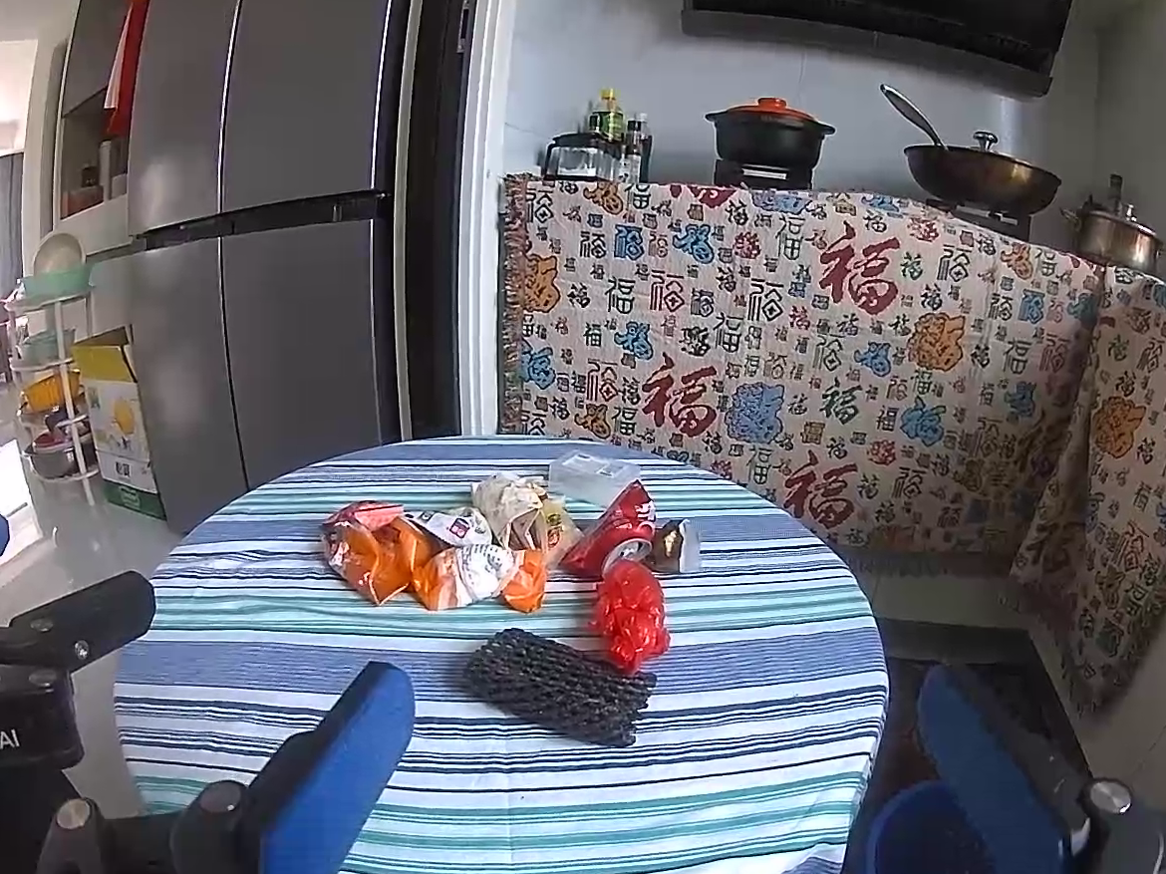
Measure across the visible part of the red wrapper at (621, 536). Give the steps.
Physical size ~ 8.3 cm
Edges: (585, 577), (652, 502)
Apparent size = sqrt((652 - 585)**2 + (577 - 502)**2) = 101 px
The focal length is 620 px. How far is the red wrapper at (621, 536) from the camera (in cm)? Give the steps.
Distance from the camera = focal length * physical size / apparent size = 620 * 8.3 / 101 = 51.0 cm
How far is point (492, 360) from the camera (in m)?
0.967
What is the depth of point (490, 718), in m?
0.352
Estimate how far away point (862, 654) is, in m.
0.448
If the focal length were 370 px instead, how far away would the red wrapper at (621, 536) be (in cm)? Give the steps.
Distance from the camera = focal length * physical size / apparent size = 370 * 8.3 / 101 = 30.4 cm
